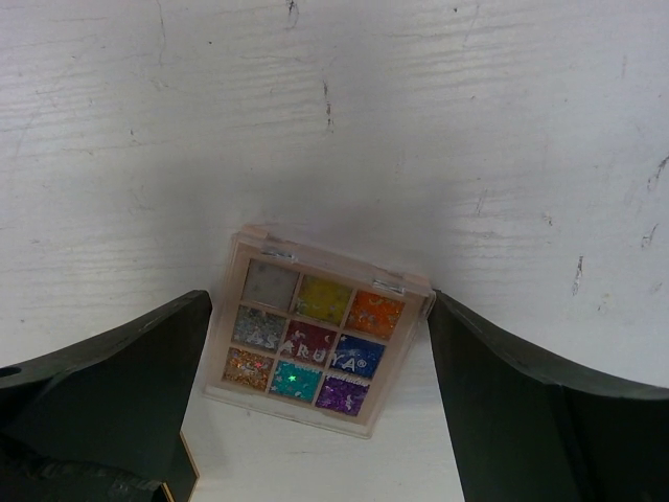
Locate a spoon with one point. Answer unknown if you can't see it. unknown
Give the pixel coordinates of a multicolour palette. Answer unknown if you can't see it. (310, 348)
